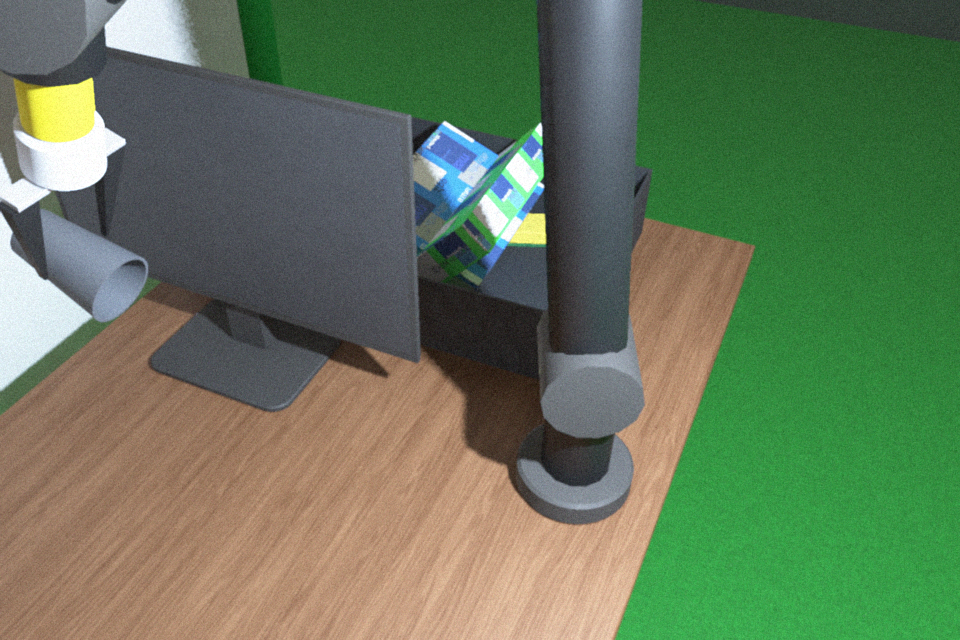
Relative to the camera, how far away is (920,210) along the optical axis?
283.9 centimetres

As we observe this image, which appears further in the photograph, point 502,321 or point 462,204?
point 462,204

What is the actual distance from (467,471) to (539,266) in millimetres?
424

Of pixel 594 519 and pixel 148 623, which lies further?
pixel 594 519

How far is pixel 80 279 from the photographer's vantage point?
80.0 cm

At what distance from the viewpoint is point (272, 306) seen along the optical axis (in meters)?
1.105

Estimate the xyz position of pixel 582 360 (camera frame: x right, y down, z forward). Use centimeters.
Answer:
(10.1, 4.0, 84.6)

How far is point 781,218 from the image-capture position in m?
2.790

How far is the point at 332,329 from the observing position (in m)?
1.084

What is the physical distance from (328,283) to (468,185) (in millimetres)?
373

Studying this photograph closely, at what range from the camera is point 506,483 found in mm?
1031

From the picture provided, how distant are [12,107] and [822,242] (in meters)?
2.280

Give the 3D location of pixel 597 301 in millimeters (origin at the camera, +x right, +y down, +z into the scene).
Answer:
(110, -17, 807)

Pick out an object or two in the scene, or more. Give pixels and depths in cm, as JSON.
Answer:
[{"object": "cup", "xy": [89, 267], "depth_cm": 80.0}, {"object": "monitor", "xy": [260, 221], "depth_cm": 101.7}]

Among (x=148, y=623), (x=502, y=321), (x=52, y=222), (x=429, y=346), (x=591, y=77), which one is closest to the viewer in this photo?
(x=591, y=77)

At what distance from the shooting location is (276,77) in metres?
2.581

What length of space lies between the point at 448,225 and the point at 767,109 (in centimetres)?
255.1

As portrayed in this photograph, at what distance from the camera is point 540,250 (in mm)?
1386
